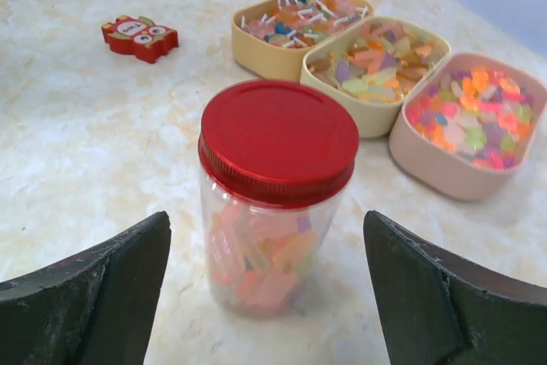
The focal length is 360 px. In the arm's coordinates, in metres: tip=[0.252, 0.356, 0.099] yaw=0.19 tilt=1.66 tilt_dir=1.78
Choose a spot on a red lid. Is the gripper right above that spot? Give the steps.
Red lid: pixel (279, 140)
Spot straight below the gripper: (268, 219)
Gap right in the picture ≈ -0.001 m
Gap up in the picture ≈ 0.011 m
Picture right, in the arm's axes = (cos(yaw), sin(yaw)) = (cos(0.19), sin(0.19)) = (0.982, 0.189)
Picture up, in the arm's axes = (-sin(yaw), cos(yaw)) = (-0.189, 0.982)
Move = gap right × picture right + gap up × picture up = -0.001 × (0.982, 0.189) + 0.011 × (-0.189, 0.982) = (-0.003, 0.011) m
New position = tip + move = (0.252, 0.356) + (-0.003, 0.011) = (0.249, 0.367) m
Distance to move = √((-0.003)² + 0.011²) = 0.011 m
Lined up (within 0.02 m)? 0.011 < 0.02, so yes
